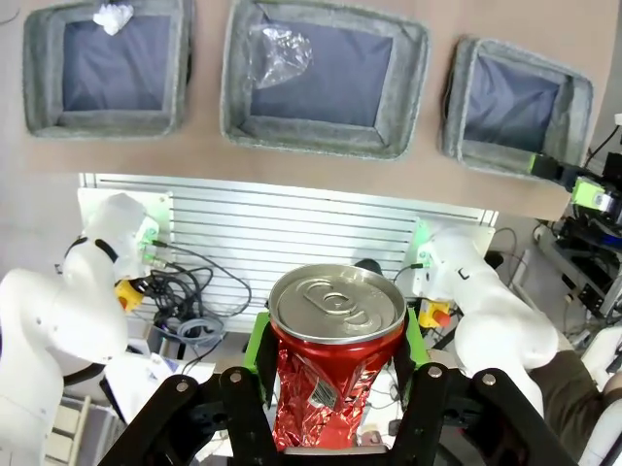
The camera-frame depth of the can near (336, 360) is 4.6 in.
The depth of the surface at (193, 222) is 31.0 in.
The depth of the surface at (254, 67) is 18.0 in.
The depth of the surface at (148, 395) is 37.1 in.
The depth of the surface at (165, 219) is 30.2 in.
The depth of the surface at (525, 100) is 21.5 in.
